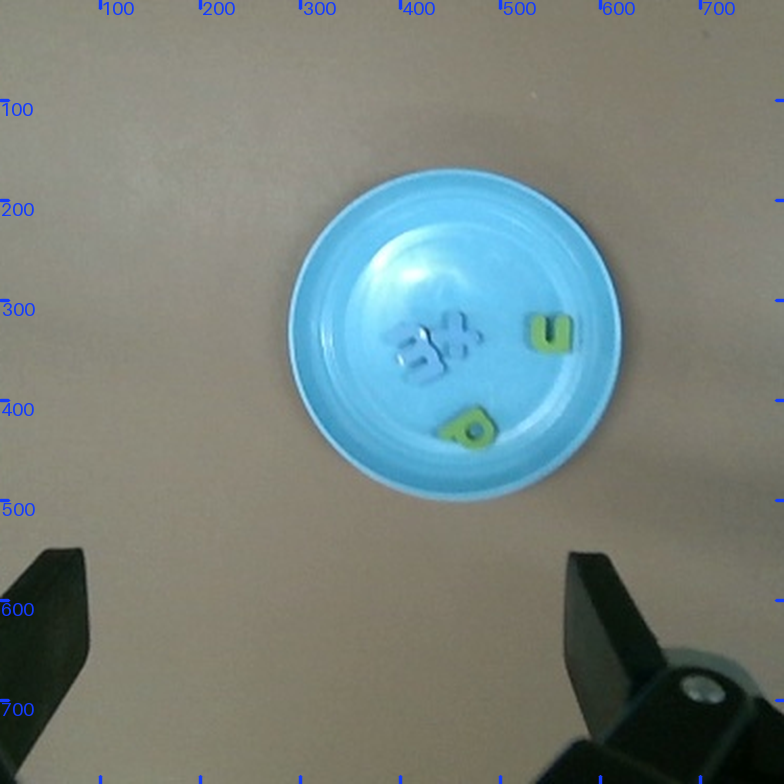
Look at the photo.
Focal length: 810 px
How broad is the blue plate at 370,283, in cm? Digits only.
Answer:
20.0
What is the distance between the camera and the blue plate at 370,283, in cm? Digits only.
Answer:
51.3
